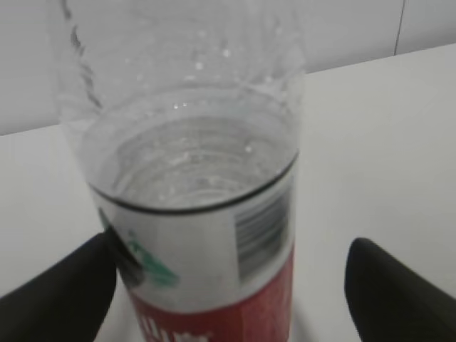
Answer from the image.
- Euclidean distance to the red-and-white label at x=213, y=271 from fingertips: 4cm
